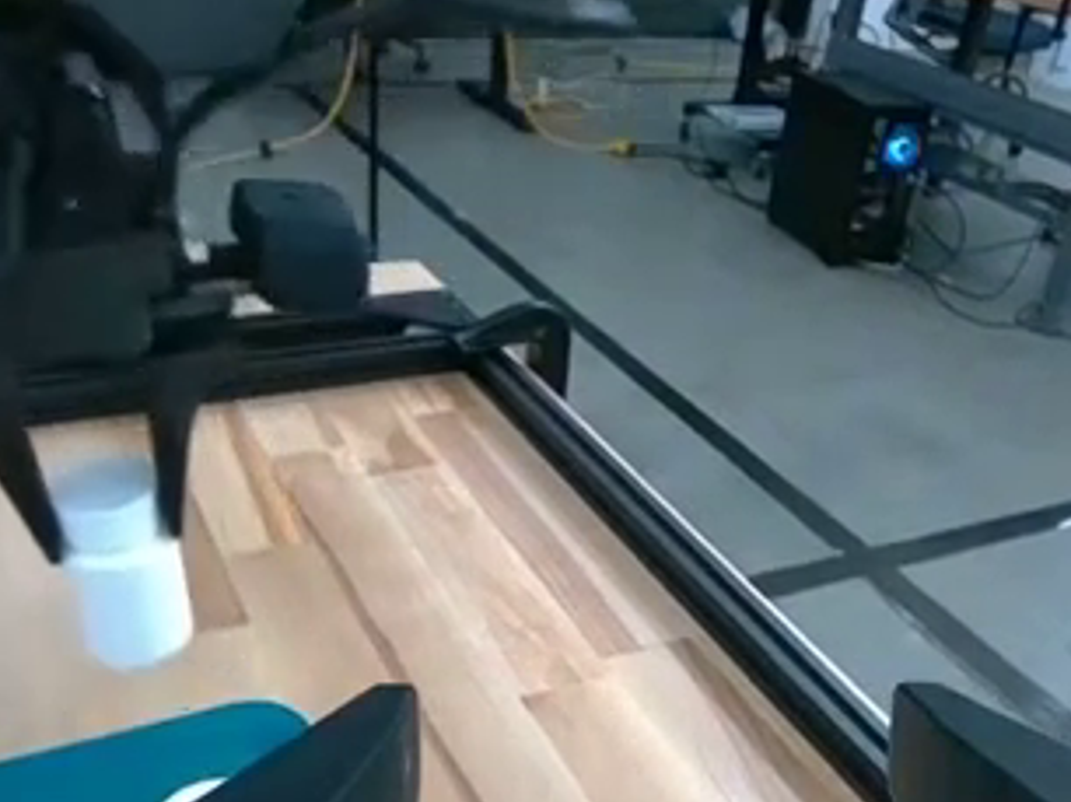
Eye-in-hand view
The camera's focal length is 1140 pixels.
For the white bottle at [127, 558], the width is 0.036 m.
The longest side of the white bottle at [127, 558] is approximately 0.074 m.
